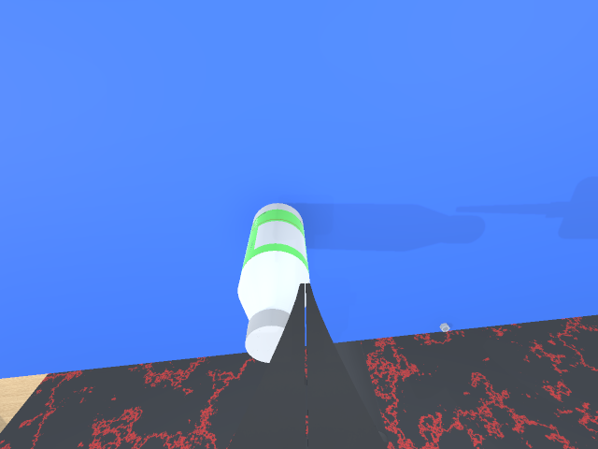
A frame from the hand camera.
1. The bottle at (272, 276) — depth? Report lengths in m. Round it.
0.19m
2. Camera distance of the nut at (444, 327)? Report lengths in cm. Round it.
37cm
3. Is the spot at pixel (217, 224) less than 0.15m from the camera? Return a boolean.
false
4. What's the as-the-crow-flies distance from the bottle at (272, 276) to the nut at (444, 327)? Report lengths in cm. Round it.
29cm
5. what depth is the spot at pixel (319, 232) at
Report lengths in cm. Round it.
30cm
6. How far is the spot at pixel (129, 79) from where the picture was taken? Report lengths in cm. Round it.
23cm
